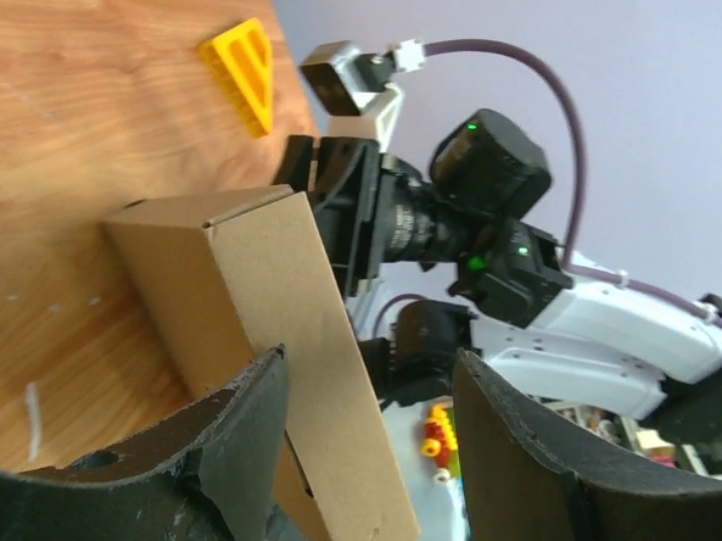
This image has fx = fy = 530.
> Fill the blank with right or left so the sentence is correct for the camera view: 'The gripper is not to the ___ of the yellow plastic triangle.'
left
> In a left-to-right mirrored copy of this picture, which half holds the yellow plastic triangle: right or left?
right
